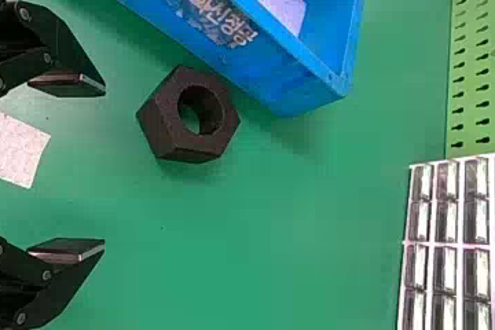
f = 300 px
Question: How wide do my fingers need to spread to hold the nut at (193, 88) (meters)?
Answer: 0.08 meters wide.

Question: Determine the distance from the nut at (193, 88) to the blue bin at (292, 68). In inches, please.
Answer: Looks like 4 inches.

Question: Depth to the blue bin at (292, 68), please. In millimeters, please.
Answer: It's about 329 millimeters away.

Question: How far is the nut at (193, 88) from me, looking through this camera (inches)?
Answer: It's roughly 12 inches from the lens.

